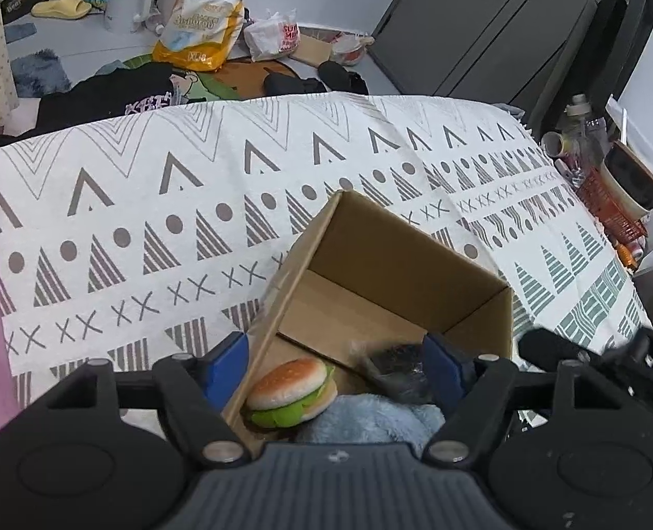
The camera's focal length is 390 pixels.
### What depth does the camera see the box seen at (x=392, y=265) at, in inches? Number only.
11.3

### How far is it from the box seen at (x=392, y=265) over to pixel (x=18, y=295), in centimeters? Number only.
28.2

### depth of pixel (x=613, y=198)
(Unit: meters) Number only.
0.574

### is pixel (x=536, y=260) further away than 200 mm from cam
yes

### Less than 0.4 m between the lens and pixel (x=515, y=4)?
no

